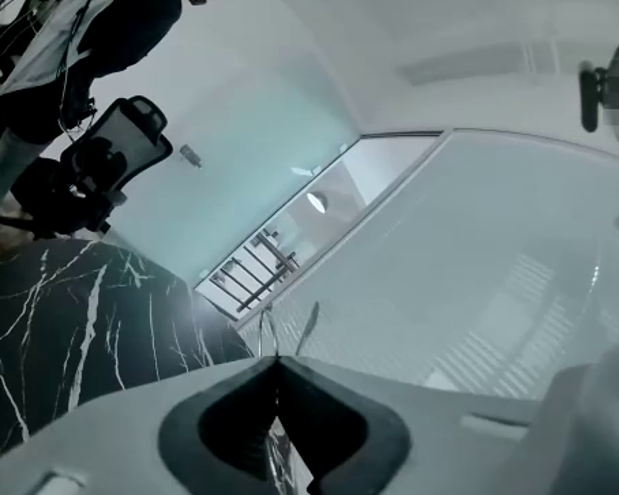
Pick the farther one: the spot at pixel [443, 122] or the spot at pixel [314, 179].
spot at pixel [314, 179]

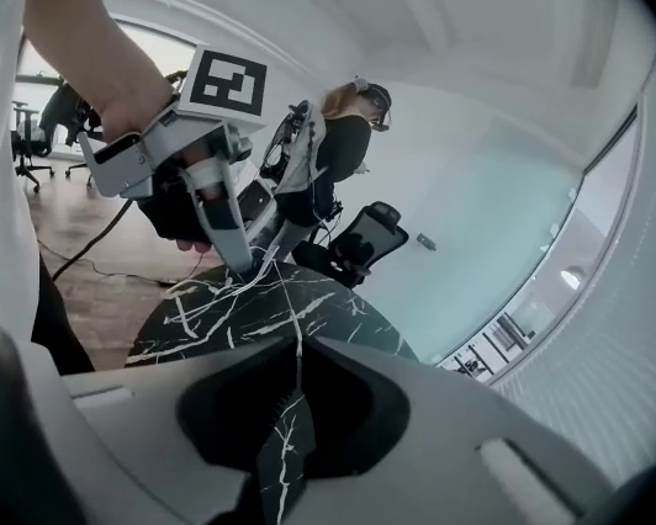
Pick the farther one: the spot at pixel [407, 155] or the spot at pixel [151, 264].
spot at pixel [407, 155]

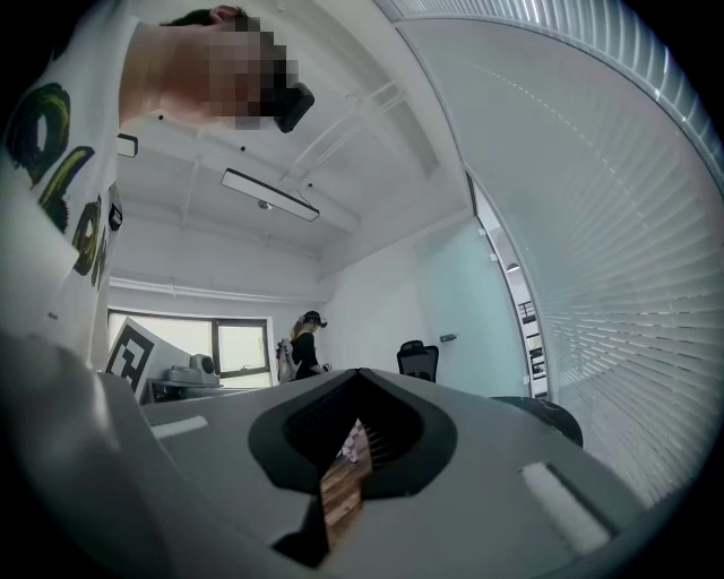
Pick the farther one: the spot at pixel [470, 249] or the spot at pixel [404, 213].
spot at pixel [404, 213]

